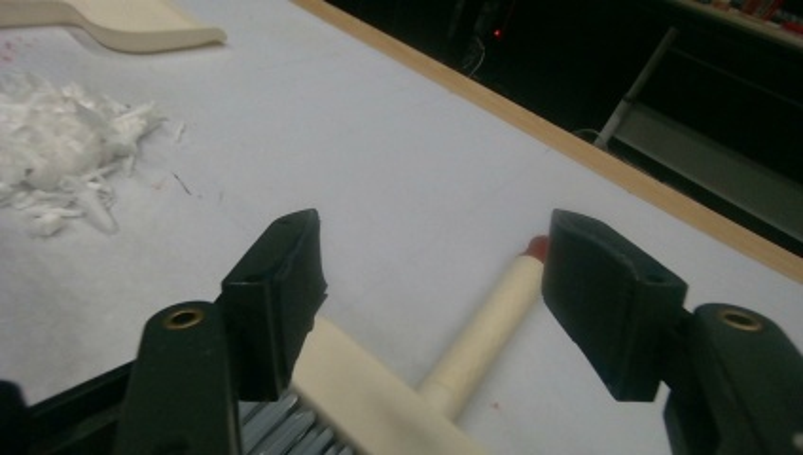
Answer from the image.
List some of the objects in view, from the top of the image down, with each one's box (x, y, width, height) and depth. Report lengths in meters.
1. white shredded paper pile: [0, 74, 163, 163], 0.242 m
2. wooden brush: [241, 237, 306, 218], 0.162 m

